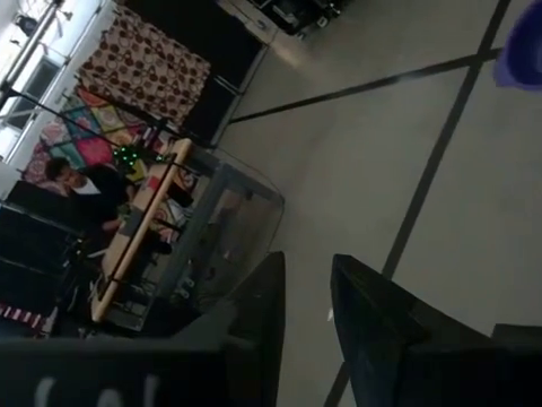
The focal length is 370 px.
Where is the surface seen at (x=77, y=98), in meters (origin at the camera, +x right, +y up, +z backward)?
(-2.191, 1.183, -4.190)

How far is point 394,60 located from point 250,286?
9.003 feet

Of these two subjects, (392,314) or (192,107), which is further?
(192,107)

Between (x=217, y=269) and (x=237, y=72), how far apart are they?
3.26m

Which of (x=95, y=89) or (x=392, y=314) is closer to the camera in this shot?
(x=392, y=314)

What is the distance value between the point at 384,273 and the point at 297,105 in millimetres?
2195

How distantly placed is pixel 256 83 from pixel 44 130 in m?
2.59

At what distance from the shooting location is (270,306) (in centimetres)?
7.0

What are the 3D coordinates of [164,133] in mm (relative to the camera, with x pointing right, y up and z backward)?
(-1051, 685, -3647)

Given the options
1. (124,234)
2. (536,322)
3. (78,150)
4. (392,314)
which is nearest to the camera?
(392,314)

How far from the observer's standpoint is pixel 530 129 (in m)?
1.43

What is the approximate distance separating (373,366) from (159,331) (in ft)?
7.48

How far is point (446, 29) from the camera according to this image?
217.9 centimetres

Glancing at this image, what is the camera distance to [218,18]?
4.94 meters

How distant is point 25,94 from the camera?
3653 millimetres

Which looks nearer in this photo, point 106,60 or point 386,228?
point 386,228

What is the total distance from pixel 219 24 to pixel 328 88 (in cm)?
261.9

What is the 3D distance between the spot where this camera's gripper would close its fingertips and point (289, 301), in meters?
2.16

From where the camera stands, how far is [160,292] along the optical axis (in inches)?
96.65

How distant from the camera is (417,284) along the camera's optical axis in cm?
153.4

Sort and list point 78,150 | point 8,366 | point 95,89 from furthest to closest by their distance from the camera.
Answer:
point 95,89 > point 78,150 > point 8,366

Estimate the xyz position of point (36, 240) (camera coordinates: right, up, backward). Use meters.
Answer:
(-2.235, -0.352, -3.525)

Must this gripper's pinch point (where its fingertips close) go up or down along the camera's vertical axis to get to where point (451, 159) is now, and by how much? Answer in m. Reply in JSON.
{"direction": "up", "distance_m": 0.225}

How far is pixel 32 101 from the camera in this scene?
11.947 feet

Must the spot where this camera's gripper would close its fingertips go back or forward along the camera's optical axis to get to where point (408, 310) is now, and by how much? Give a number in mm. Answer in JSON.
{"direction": "back", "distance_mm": 41}

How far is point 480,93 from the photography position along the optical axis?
1.74 metres

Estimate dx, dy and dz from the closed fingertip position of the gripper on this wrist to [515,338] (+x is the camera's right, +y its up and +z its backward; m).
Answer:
(0.458, -0.240, -0.573)
